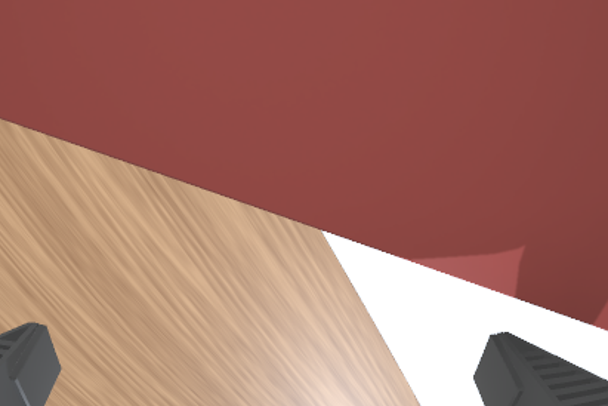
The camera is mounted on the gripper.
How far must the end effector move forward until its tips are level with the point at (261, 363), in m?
About 0.036 meters.
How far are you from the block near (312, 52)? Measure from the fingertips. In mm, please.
70 millimeters in a straight line.
